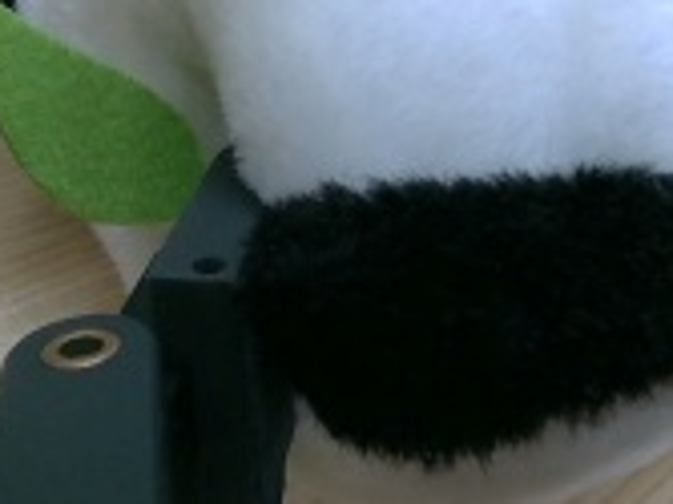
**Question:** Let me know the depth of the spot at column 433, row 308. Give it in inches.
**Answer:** 3.0

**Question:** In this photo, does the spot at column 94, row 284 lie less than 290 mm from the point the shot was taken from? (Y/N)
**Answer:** Y

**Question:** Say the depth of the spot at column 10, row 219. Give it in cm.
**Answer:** 16.1

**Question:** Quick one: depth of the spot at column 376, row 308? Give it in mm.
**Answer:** 78

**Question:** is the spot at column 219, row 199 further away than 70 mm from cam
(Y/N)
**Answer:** Y

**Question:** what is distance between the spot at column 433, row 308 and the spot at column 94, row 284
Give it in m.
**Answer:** 0.096

